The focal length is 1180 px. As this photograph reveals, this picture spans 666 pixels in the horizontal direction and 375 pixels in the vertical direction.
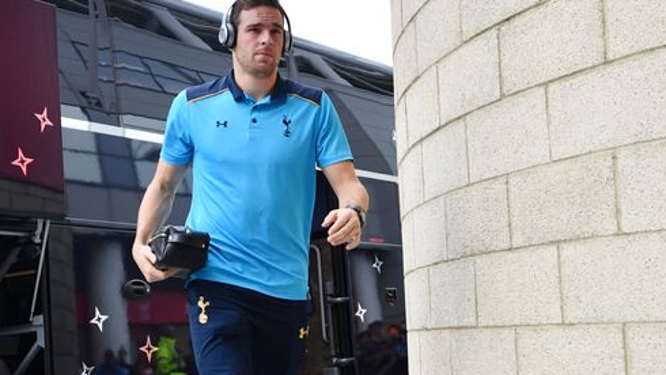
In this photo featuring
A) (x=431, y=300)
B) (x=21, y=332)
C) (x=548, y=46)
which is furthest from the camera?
(x=21, y=332)

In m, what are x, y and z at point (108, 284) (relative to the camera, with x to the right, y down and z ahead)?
(-1.45, 0.62, 7.51)

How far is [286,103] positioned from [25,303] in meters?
4.17

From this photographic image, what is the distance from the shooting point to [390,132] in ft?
35.8

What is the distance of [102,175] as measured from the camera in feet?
25.1

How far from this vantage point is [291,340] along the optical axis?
3.72 m

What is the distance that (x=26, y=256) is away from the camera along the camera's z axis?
732 cm

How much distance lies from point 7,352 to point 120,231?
106 cm

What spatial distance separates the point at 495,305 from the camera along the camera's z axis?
350 cm

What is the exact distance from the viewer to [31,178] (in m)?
7.07

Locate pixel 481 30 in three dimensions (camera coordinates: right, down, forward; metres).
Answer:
(0.45, -0.48, 3.62)

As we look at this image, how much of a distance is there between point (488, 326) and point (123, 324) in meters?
4.43

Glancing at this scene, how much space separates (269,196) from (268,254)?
0.59 feet

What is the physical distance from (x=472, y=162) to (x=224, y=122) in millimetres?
783

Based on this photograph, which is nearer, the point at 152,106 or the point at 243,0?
the point at 243,0

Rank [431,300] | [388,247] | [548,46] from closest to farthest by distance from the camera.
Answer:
1. [548,46]
2. [431,300]
3. [388,247]

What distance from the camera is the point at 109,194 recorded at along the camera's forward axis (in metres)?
7.67

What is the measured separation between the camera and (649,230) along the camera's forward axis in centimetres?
294

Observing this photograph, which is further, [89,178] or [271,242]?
[89,178]

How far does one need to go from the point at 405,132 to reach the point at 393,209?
19.3ft

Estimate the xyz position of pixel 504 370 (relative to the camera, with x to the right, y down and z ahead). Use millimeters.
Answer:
(505, 537, 3460)

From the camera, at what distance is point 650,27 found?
117 inches

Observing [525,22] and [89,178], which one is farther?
[89,178]
